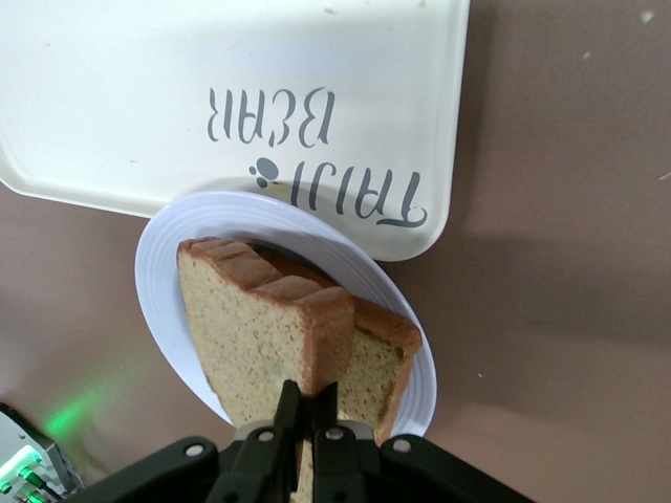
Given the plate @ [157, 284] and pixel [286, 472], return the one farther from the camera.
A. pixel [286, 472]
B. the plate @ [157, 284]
B
